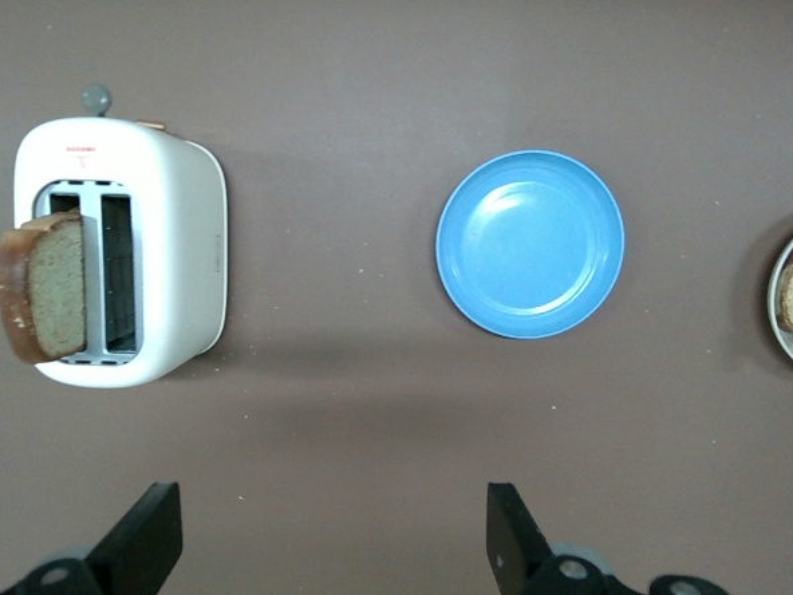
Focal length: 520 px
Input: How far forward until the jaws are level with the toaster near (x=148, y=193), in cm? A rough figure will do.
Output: 26 cm
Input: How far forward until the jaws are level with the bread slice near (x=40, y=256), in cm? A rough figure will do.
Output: 20 cm
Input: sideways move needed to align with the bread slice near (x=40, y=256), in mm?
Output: Left 220 mm
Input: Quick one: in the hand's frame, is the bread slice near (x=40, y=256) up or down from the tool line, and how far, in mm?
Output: Up 73 mm
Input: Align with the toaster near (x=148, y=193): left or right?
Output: Left
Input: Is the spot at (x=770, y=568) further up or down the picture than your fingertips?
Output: Down
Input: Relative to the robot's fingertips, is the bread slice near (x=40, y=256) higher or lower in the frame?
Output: Higher
